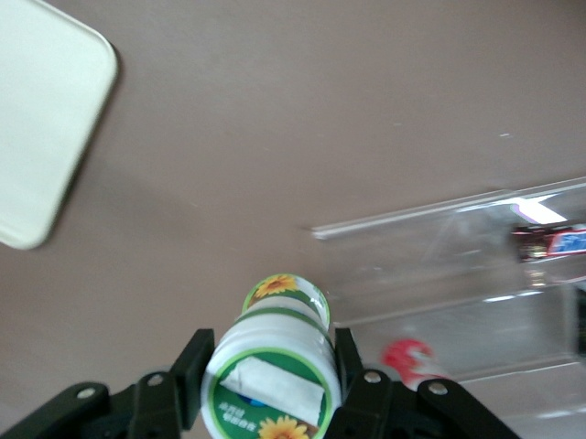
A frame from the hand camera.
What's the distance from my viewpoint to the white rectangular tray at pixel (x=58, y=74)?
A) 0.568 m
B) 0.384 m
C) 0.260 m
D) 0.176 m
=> B) 0.384 m
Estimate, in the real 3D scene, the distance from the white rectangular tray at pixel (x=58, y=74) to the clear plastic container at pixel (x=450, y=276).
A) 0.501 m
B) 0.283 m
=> A) 0.501 m
